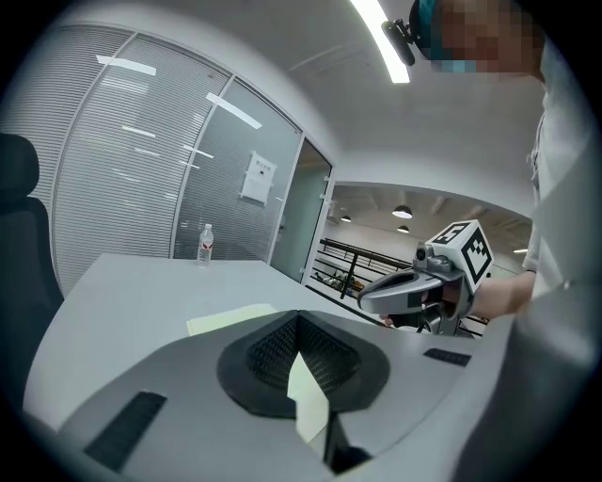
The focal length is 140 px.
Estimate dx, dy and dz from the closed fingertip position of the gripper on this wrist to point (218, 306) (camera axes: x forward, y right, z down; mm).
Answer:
(308, -278, 160)

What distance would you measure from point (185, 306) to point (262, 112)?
1769mm

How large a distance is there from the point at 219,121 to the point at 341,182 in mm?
2060

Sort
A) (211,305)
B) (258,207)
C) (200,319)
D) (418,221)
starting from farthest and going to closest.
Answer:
1. (418,221)
2. (258,207)
3. (211,305)
4. (200,319)

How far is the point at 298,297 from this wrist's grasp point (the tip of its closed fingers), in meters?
0.575

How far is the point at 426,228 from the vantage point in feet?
13.736

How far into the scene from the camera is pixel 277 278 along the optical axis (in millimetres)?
826

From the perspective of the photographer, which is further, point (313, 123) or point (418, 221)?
point (418, 221)

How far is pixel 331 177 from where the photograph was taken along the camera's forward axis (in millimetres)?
2323

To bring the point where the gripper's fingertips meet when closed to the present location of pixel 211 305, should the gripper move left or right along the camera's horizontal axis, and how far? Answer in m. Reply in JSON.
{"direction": "left", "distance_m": 0.300}

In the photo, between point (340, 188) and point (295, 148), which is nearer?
point (295, 148)

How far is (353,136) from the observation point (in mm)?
2275

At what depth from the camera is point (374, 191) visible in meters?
3.941

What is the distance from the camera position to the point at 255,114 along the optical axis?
1.115m

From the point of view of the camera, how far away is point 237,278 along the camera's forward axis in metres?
0.675

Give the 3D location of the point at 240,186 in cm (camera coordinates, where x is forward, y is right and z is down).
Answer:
(126.5, -56.9, -54.4)

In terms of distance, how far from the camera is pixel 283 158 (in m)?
1.518

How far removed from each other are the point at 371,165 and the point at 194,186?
8.064ft

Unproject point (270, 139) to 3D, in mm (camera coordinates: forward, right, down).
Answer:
(1328, -312, -1121)

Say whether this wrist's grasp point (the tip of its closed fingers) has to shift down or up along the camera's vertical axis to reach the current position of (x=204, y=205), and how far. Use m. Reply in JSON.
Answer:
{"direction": "up", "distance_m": 0.376}

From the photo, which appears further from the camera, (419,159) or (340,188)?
(340,188)

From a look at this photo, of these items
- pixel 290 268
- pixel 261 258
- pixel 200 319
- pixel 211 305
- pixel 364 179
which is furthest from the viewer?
pixel 290 268

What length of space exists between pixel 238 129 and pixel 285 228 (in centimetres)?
153.2

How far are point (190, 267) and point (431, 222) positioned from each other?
6434mm

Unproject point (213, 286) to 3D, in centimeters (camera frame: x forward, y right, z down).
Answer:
(51.9, -35.4, 17.9)

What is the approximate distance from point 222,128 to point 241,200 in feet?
2.265

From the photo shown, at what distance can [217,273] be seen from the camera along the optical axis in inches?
25.58
